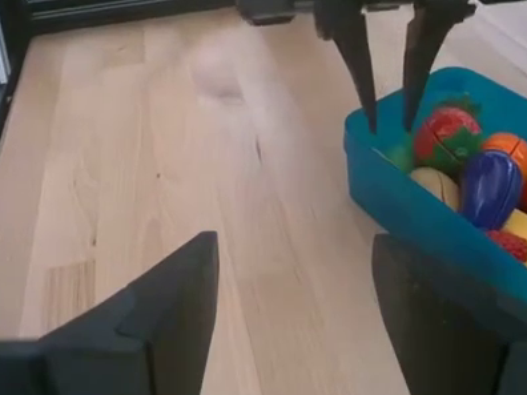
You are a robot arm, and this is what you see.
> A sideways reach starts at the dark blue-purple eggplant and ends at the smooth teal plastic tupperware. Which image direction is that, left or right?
left
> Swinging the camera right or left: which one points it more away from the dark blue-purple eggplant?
left
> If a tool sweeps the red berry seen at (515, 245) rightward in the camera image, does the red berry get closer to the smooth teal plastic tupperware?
no
